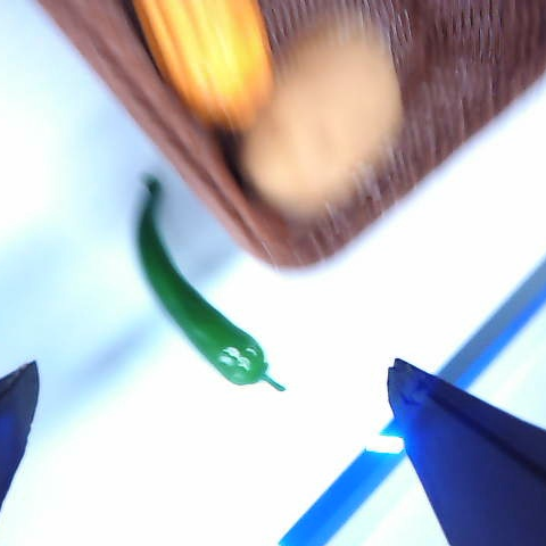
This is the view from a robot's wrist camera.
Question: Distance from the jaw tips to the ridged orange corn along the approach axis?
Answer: About 0.150 m

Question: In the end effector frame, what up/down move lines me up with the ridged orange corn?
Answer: 0.087 m up

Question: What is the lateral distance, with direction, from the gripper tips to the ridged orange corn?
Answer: 0.003 m to the left

